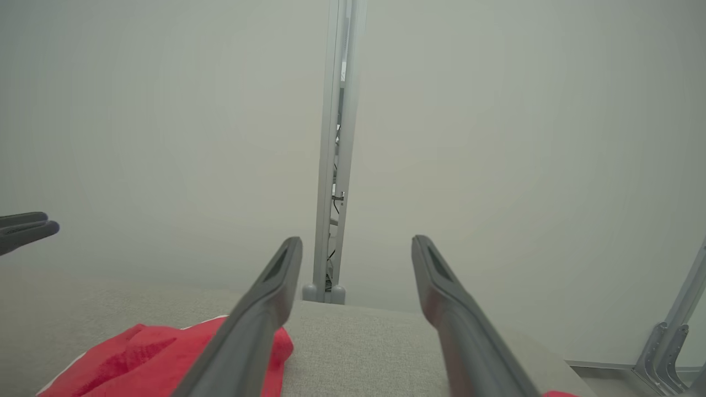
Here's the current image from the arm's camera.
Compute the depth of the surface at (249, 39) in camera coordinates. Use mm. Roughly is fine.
577 mm
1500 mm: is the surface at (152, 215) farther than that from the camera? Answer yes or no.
no
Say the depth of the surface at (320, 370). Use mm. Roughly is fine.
293 mm
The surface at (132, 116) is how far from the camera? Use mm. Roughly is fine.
618 mm
